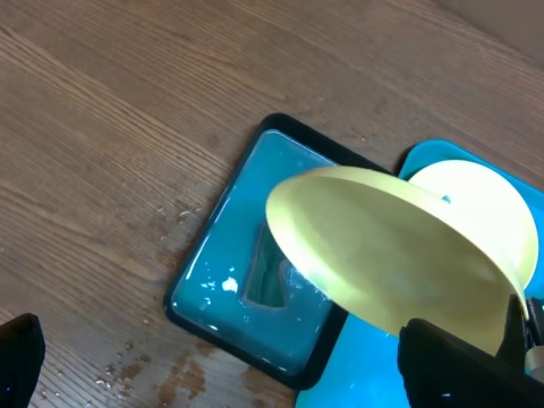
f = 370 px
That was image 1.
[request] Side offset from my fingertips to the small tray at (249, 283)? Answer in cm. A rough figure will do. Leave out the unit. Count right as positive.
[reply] 3
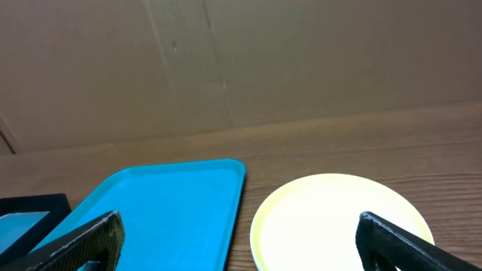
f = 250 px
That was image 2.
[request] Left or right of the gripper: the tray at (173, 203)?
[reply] left
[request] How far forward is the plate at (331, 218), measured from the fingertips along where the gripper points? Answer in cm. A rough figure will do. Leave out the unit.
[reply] 16
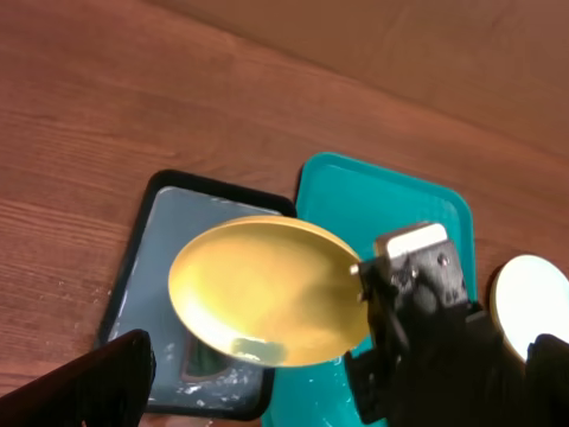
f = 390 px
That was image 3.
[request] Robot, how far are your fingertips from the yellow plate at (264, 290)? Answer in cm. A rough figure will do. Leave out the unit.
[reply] 27
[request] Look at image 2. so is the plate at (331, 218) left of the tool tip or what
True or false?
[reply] false
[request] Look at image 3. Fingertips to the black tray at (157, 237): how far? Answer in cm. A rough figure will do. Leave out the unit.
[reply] 44
